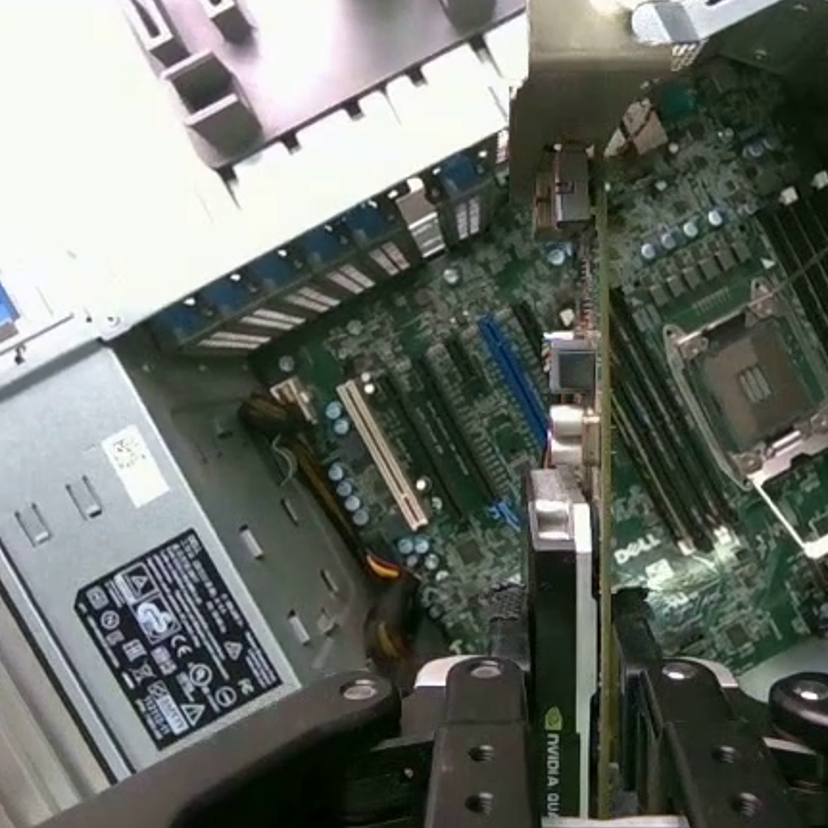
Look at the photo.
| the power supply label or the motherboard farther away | the motherboard |
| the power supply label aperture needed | 1.9 inches |
